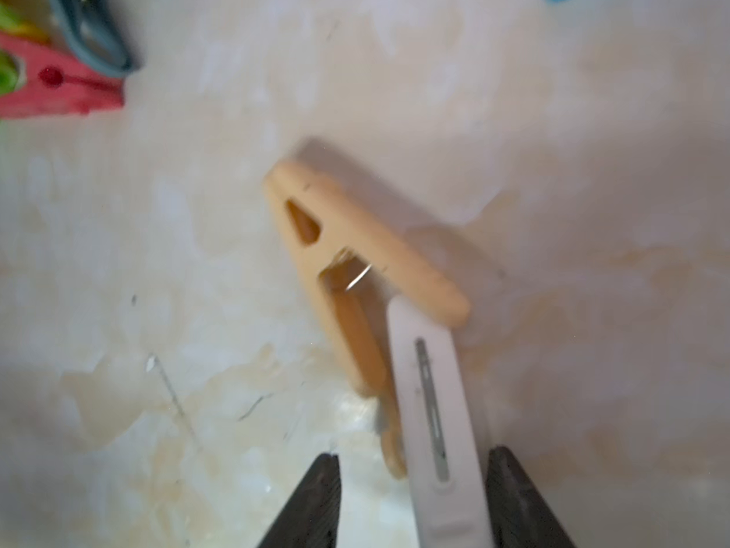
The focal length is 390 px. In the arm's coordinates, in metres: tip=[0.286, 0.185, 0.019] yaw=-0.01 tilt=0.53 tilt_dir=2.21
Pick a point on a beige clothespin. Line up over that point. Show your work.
Beige clothespin: at (328, 229)
Where the gripper would land: (419, 480)
Gap right in the image: about -0.023 m
Gap up in the image: about 0.057 m
Image right, in the arm's axes = (cos(yaw), sin(yaw)) = (cos(-0.01), sin(-0.01)) = (1.000, -0.010)
Image up, in the arm's axes = (-sin(yaw), cos(yaw)) = (0.010, 1.000)
Move = gap right * image right + gap up * image up = -0.023 * (1.000, -0.010) + 0.057 * (0.010, 1.000) = (-0.022, 0.057) m
Goal = tip + move = (0.286, 0.185) + (-0.022, 0.057) = (0.264, 0.242) m
Length of the move = sqrt((-0.022)^2 + 0.057^2) = 0.061 m
Lined up already (within 0.02 m)? 0.061 >= 0.02, so no
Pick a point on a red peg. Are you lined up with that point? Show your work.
Red peg: at (64, 88)
Where the gripper would land: (419, 480)
Gap right in the image: about -0.118 m
Gap up in the image: about 0.098 m
Image right, in the arm's axes = (cos(yaw), sin(yaw)) = (cos(-0.01), sin(-0.01)) = (1.000, -0.010)
Image up, in the arm's axes = (-sin(yaw), cos(yaw)) = (0.010, 1.000)
Move = gap right * image right + gap up * image up = -0.118 * (1.000, -0.010) + 0.098 * (0.010, 1.000) = (-0.117, 0.099) m
Goal = tip + move = (0.286, 0.185) + (-0.117, 0.099) = (0.169, 0.284) m
Length of the move = sqrt((-0.117)^2 + 0.099^2) = 0.153 m
Lined up (within 0.02 m)? 0.153 >= 0.02, so no
